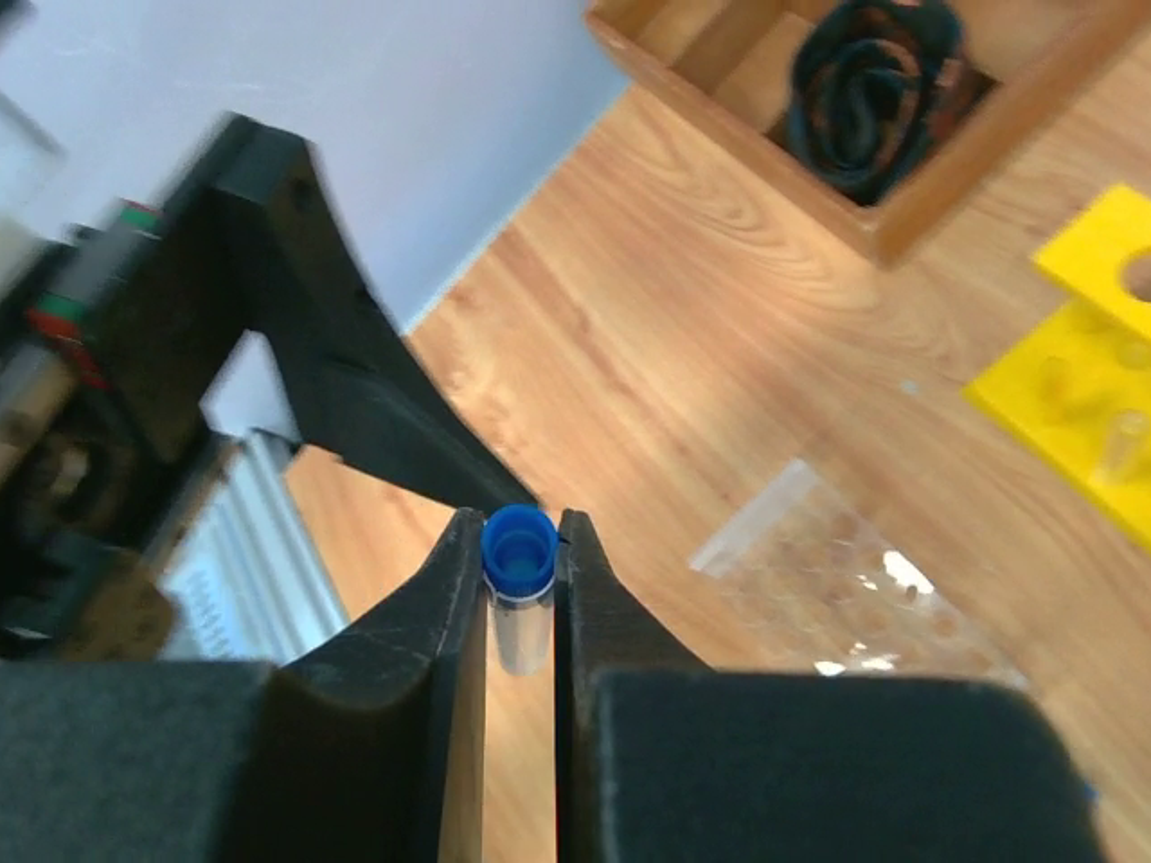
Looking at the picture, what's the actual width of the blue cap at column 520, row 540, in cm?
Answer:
1.2cm
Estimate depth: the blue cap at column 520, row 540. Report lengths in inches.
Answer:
4.9in
